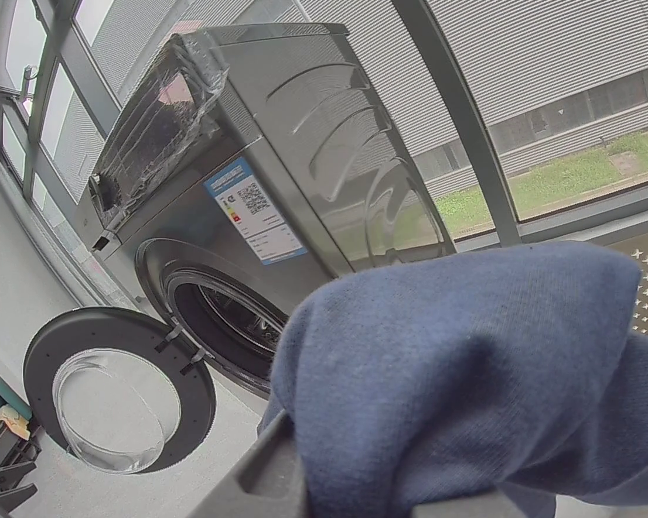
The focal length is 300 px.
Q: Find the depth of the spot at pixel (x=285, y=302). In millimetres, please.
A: 380 millimetres.
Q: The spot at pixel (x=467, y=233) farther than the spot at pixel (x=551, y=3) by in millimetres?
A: 552 millimetres.
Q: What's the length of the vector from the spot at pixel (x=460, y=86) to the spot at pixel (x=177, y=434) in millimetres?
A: 1110 millimetres.
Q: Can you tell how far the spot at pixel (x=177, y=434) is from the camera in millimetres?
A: 656 millimetres.
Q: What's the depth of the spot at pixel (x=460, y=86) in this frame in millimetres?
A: 645 millimetres.
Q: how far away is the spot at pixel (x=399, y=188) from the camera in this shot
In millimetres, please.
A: 474 millimetres.
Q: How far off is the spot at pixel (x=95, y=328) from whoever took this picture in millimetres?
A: 550 millimetres.
